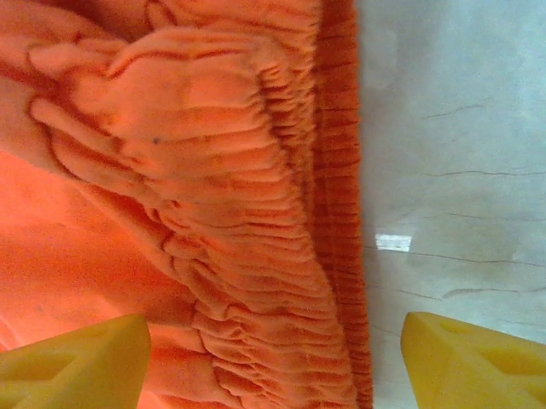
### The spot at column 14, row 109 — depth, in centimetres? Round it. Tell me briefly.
Around 7 centimeters.

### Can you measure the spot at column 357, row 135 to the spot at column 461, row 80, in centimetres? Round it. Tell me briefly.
Somewhere around 3 centimeters.

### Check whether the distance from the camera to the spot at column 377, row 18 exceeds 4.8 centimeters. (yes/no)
yes

